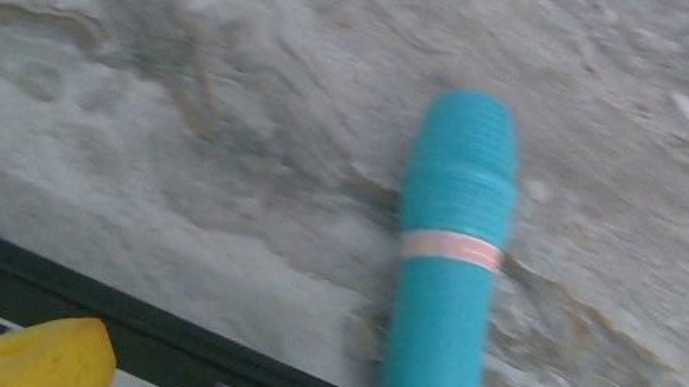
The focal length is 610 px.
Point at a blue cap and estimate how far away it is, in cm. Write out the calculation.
Pixel: (458, 187)
Edges: (411, 156), (513, 174)
Apparent size = sqrt((513 - 411)^2 + (174 - 156)^2) = 104 px
Physical size ≈ 4.0 cm
Distance from the camera = focal length * physical size / apparent size = 610 * 4.0 / 104 = 23.5 cm
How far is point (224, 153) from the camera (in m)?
0.25
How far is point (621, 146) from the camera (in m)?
0.30
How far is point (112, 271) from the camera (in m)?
0.22
